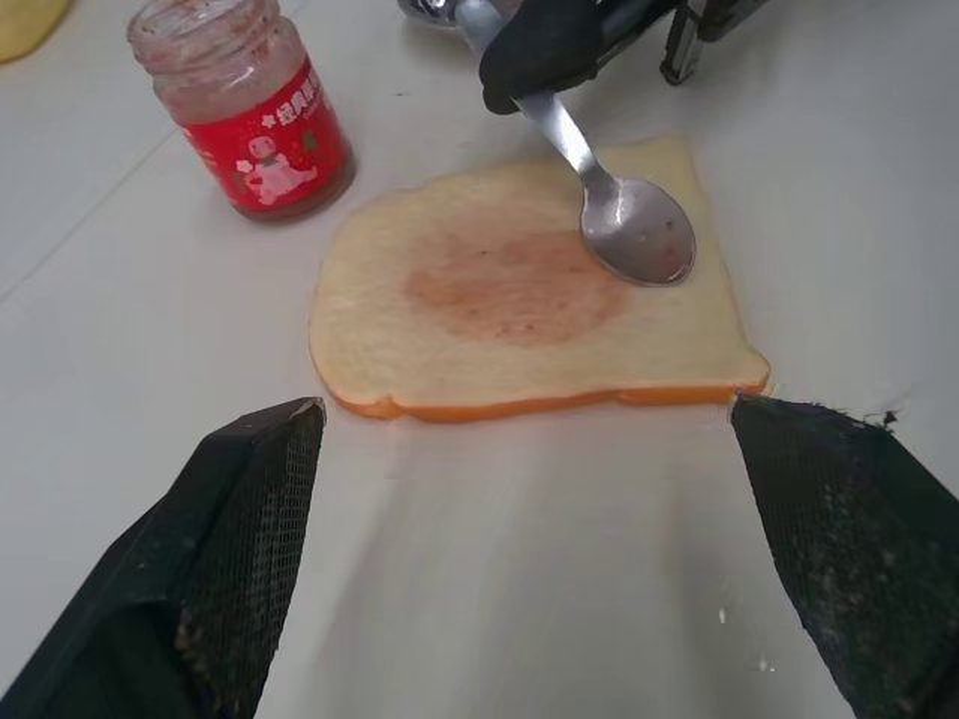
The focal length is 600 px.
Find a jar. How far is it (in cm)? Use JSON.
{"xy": [228, 60], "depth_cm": 19.9}
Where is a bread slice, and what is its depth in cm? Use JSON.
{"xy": [465, 306], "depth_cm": 18.9}
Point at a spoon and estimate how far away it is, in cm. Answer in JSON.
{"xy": [640, 235], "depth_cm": 17.9}
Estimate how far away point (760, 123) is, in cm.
22.1
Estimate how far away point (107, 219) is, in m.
0.290
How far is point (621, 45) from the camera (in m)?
0.182
